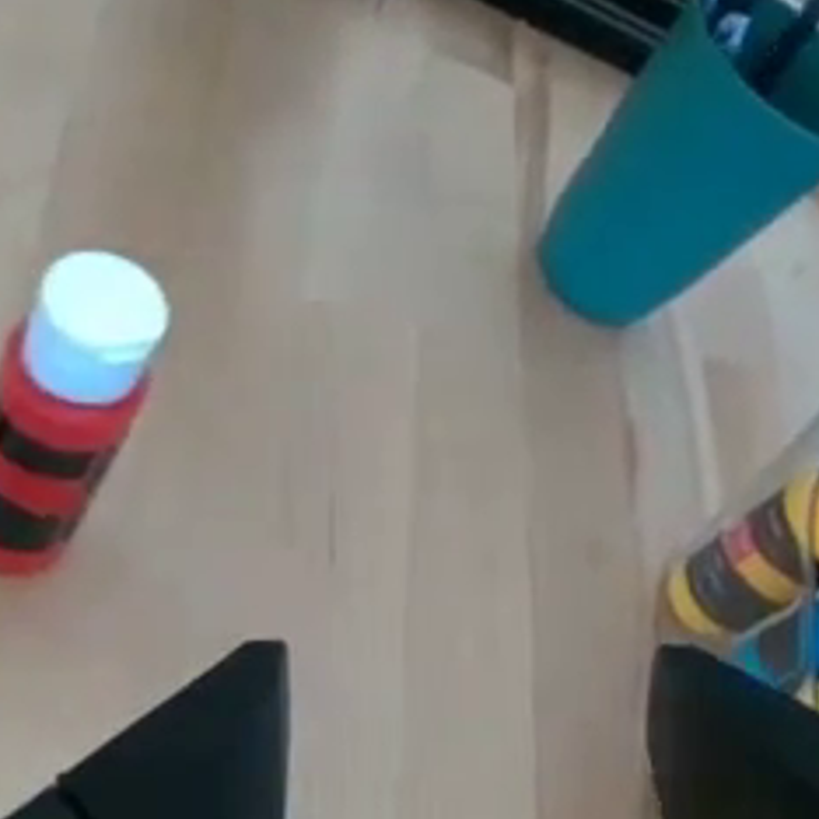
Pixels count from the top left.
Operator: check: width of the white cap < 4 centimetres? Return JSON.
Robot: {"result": true}
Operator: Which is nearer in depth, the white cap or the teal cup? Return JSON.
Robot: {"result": "white cap"}
